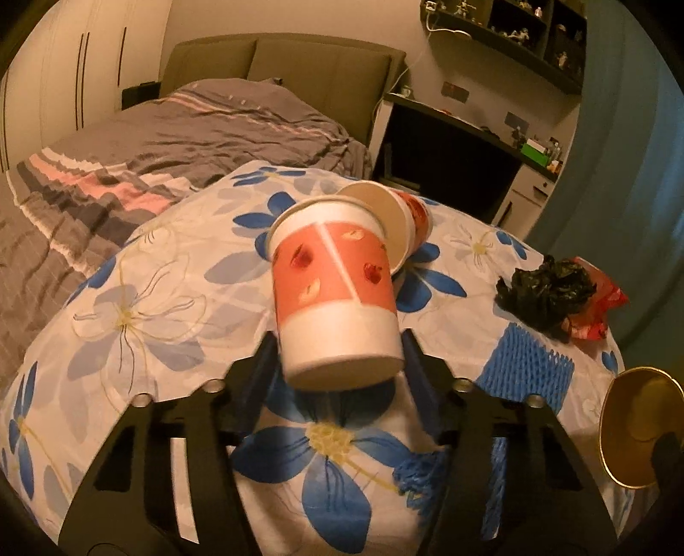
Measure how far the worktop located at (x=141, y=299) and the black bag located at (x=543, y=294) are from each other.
31.5 centimetres.
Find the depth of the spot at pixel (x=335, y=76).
115.9 centimetres.
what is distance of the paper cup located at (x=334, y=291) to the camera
10.3 centimetres.
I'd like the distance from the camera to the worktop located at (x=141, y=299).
13.4 centimetres.
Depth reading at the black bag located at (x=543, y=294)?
18.0 centimetres.
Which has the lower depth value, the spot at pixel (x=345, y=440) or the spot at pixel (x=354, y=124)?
The spot at pixel (x=345, y=440).
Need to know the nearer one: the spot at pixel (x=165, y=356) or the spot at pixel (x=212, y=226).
The spot at pixel (x=165, y=356).
